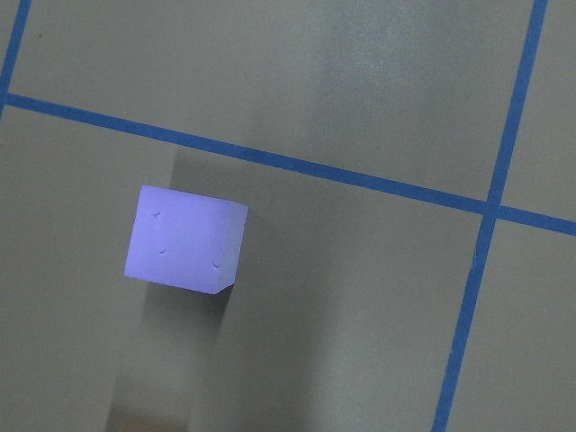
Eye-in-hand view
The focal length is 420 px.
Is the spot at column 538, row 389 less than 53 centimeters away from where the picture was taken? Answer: Yes
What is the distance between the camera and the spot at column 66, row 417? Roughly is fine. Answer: About 33 centimeters
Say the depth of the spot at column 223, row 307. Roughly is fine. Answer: About 32 centimeters
